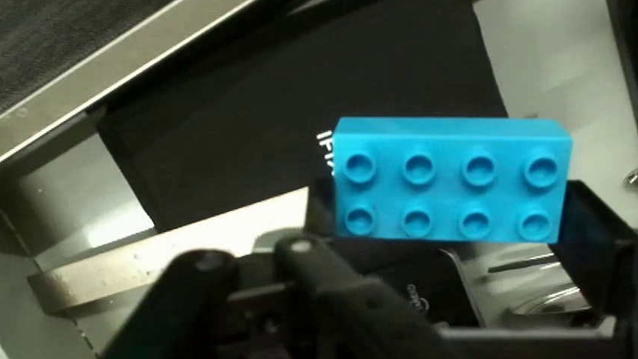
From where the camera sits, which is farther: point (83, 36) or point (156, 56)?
point (83, 36)

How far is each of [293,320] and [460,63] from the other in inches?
7.82

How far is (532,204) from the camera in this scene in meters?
0.152

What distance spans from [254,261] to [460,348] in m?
0.054

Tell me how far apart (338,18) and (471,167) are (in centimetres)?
15.7

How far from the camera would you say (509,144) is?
0.147 meters

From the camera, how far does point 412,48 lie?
0.278 metres

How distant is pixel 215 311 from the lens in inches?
4.09

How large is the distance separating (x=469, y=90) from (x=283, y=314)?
0.198 meters

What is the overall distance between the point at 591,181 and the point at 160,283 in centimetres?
25.9

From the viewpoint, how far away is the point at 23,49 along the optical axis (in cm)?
140.4

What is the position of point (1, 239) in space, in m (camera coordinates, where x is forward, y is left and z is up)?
(0.376, 0.209, -0.040)

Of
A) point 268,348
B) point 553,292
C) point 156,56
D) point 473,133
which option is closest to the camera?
point 268,348

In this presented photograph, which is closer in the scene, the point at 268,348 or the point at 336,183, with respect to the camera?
the point at 268,348

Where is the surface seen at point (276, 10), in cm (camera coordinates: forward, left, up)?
(28.8, 2.2, 8.7)

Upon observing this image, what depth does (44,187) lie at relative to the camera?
0.377 metres

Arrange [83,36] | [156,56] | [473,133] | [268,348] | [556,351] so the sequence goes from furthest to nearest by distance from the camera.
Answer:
1. [83,36]
2. [156,56]
3. [473,133]
4. [268,348]
5. [556,351]

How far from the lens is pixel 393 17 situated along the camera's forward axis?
0.906 feet

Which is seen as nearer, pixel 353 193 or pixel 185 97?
pixel 353 193

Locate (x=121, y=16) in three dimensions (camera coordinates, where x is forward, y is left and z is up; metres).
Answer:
(1.340, 0.466, 0.385)

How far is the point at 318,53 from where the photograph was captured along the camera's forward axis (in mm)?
288

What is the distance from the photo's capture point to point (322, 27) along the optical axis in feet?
0.935
